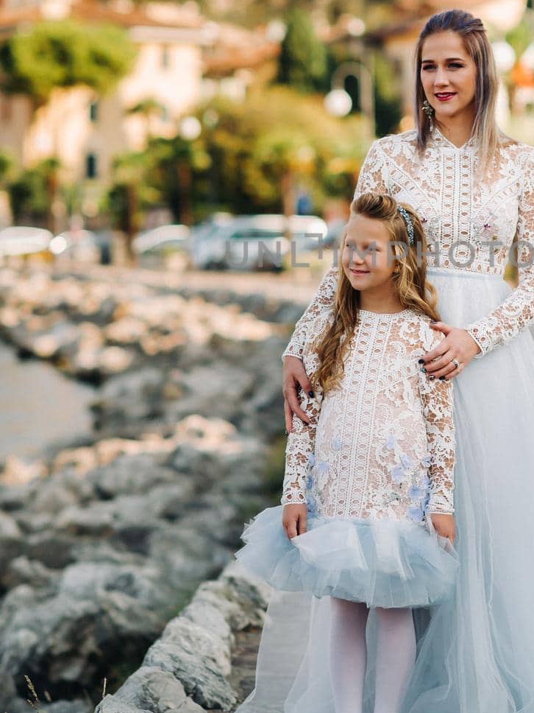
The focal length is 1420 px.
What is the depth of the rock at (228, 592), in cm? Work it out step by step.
Edge pixels: (197, 589), (264, 616)
Actual size ≈ 30.8 cm
Apparent size = sqrt((264 - 197)^2 + (616 - 589)^2) = 72 px
Depth = focal length * actual size / apparent size = 1420 * 30.8 / 72 = 607.4 cm
